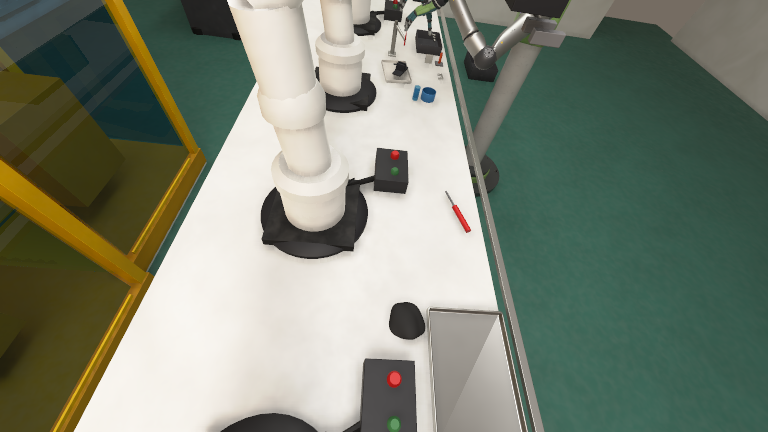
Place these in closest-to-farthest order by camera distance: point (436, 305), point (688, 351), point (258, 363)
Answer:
point (258, 363), point (436, 305), point (688, 351)

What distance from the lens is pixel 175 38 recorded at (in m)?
3.06

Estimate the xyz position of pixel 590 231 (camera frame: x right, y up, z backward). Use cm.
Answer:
(156.6, -11.8, -219.9)

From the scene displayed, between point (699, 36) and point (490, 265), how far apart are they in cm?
576.3

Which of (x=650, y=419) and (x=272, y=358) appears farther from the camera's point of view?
(x=650, y=419)

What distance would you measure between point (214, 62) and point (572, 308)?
3722 mm

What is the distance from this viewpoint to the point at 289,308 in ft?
2.81

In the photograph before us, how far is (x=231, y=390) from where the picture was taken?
0.72 metres

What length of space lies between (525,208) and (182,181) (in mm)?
2429

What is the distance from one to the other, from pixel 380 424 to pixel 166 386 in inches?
20.95

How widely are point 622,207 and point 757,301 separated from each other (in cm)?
98.7

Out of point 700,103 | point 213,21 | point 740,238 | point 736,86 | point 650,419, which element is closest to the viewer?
point 650,419

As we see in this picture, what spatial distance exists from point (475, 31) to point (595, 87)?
331.3cm

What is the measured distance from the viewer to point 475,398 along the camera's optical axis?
77.4cm

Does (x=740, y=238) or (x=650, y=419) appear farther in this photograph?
(x=740, y=238)

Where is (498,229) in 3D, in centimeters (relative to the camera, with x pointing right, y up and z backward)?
(83.0, -9.8, -210.3)

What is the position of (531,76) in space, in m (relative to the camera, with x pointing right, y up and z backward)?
(1.801, 1.704, -3.541)

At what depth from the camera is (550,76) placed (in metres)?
3.60

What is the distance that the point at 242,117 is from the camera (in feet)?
4.33

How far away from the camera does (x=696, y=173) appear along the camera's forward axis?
279.4cm

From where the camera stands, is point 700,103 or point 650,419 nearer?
point 650,419

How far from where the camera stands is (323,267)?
37.17 inches

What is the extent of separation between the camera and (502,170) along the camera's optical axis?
2.48m
